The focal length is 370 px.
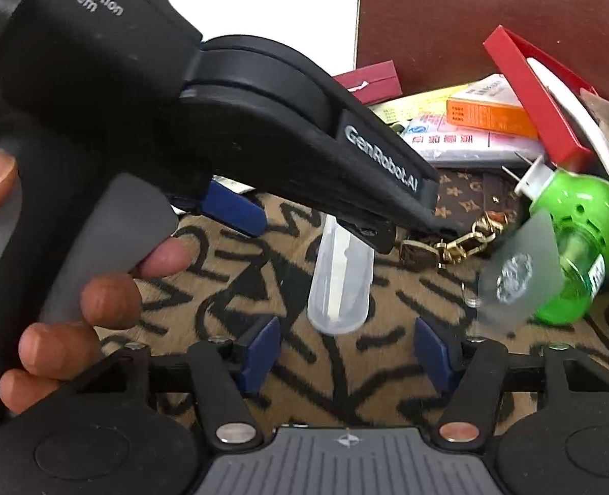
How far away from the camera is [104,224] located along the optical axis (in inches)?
3.80

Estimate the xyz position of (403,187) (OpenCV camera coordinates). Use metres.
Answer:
(0.028, -0.017, 0.105)

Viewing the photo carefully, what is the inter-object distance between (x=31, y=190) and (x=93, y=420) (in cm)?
5.7

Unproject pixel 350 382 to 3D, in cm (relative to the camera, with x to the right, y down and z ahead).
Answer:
(1.8, 5.5, 14.8)

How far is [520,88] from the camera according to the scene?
178 mm

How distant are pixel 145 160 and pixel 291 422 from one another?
106 millimetres

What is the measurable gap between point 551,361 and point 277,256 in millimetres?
157

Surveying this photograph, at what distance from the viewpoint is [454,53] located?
1.027 ft

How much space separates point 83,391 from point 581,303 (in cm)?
18.8

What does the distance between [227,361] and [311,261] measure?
0.117 metres

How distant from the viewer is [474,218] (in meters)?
0.190

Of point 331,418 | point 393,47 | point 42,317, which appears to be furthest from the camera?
point 393,47

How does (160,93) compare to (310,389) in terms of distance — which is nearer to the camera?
(160,93)

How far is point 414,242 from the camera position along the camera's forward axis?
197 millimetres

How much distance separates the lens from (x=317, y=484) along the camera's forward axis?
1.89 inches

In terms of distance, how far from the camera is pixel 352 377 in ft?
0.493

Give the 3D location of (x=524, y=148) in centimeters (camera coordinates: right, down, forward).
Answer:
(13.4, -6.1, 20.1)

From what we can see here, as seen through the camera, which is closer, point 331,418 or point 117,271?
point 117,271

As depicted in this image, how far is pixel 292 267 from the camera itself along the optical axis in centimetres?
20.4

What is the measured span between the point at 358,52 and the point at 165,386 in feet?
1.302

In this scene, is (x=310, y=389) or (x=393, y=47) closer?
(x=310, y=389)

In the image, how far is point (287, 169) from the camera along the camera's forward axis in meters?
0.098

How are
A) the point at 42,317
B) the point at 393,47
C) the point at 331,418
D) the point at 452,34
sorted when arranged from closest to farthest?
the point at 42,317, the point at 331,418, the point at 452,34, the point at 393,47
